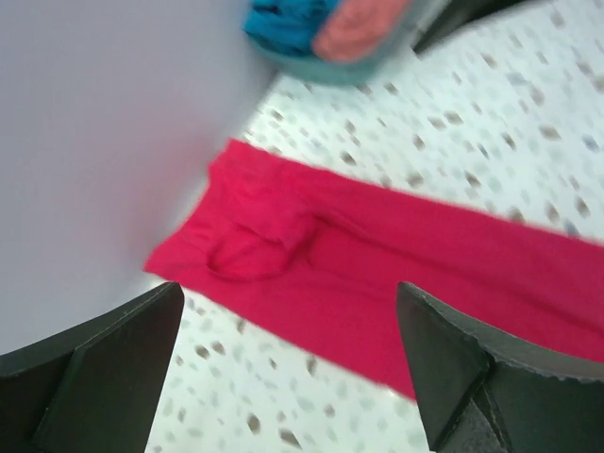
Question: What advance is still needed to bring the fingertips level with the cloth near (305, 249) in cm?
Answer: 21.8 centimetres.

